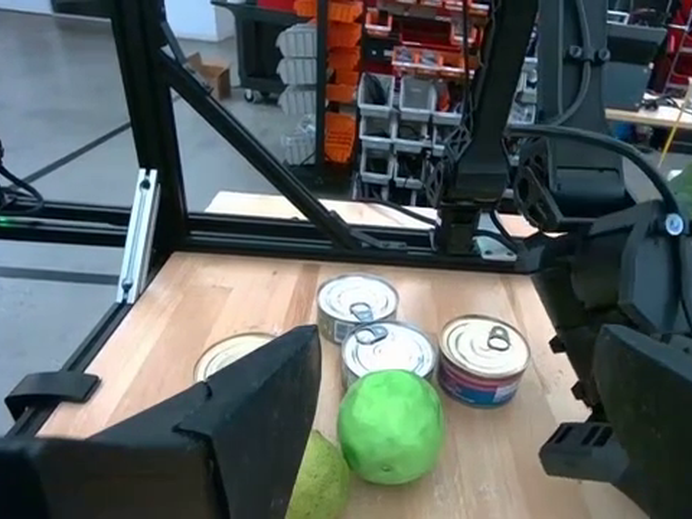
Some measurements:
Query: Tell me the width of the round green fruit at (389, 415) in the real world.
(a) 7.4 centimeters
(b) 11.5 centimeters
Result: a
